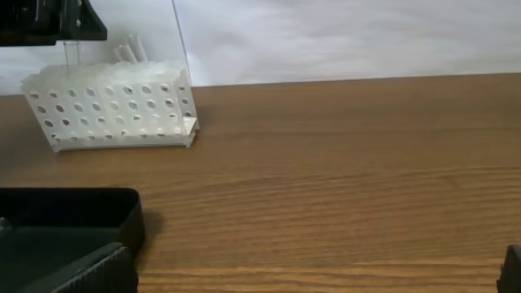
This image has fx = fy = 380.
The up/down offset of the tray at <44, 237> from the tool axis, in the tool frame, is 16 centimeters down.
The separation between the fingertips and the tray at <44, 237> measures 36 centimeters.
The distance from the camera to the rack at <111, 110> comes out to 45 centimeters.
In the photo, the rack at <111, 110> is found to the left of the gripper.
